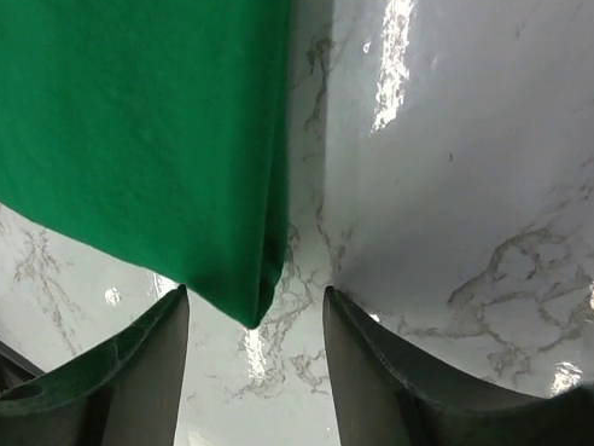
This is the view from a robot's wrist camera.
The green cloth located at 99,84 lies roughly three inches from the fingertips.
